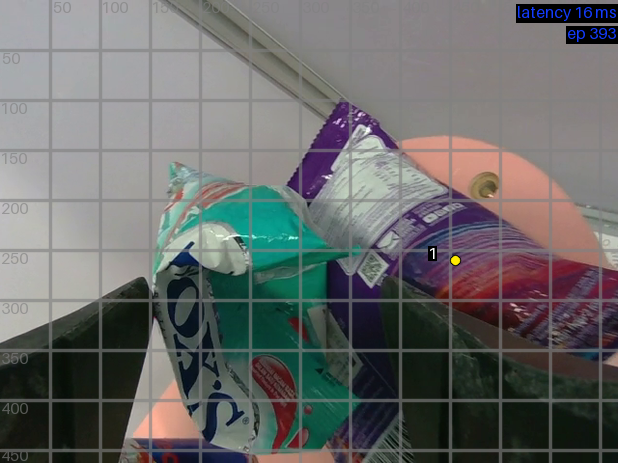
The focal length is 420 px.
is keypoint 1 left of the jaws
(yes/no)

no

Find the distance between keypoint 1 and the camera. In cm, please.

Estimated at 14.8 cm.

